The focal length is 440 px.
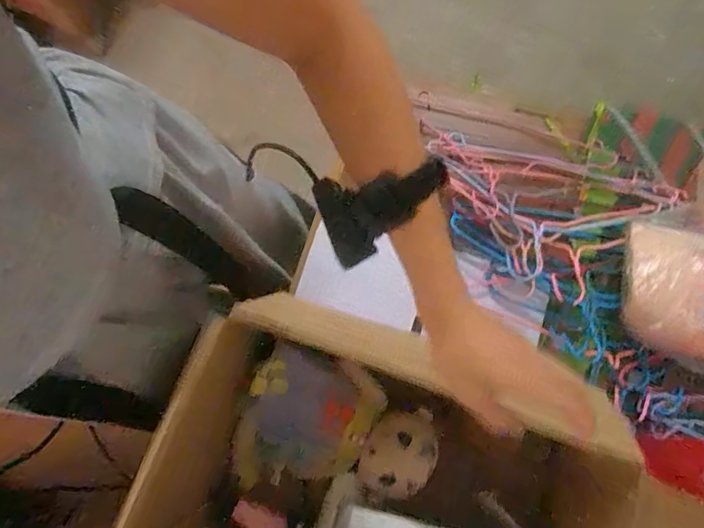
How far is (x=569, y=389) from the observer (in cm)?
31.0

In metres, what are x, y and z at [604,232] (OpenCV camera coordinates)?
(0.394, -0.049, 0.654)

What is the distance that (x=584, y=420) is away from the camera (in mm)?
303

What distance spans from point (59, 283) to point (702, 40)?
6.019 feet

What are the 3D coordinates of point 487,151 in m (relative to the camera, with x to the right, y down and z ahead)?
(0.230, -0.190, 0.729)

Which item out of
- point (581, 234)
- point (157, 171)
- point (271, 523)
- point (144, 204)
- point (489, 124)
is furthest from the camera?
point (489, 124)

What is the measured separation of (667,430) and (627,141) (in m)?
0.453

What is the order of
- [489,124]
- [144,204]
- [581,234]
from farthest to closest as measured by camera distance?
[489,124] → [581,234] → [144,204]

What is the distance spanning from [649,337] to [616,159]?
0.286 m

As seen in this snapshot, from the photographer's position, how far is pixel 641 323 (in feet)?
1.931

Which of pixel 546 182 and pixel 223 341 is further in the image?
pixel 546 182

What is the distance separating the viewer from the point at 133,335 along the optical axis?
44.4cm

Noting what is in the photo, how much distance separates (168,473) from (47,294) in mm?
326

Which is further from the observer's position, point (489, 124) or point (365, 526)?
point (489, 124)

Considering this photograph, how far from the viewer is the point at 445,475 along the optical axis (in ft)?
1.825

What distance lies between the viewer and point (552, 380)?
31.6 cm

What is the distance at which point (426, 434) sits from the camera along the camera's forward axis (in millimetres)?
561

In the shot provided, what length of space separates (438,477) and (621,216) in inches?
18.44

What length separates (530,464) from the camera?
1.761ft

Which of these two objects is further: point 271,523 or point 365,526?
point 271,523

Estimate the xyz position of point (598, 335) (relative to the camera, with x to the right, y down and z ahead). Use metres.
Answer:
(0.367, 0.105, 0.625)

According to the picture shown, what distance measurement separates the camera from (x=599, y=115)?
713 mm

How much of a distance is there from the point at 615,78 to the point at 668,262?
4.308 ft
